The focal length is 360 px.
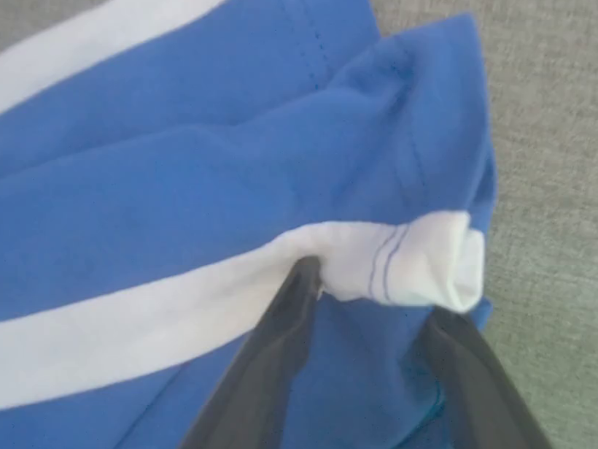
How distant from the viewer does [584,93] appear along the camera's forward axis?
0.253ft

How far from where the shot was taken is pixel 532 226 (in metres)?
0.081

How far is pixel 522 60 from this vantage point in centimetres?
8.1

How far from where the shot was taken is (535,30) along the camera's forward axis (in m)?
0.080

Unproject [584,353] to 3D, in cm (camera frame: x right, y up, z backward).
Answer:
(7.0, -3.2, -7.7)

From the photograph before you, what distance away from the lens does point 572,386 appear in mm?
78

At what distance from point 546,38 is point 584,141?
0.027 metres

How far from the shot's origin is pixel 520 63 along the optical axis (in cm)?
8.1

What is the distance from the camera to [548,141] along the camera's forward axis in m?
0.079

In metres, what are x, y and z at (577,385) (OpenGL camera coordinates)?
(0.068, -0.040, -0.078)

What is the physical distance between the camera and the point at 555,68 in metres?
0.079

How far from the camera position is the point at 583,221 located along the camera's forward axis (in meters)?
0.077

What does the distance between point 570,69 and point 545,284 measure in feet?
0.172

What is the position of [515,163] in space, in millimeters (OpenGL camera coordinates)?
(53, 15, -82)
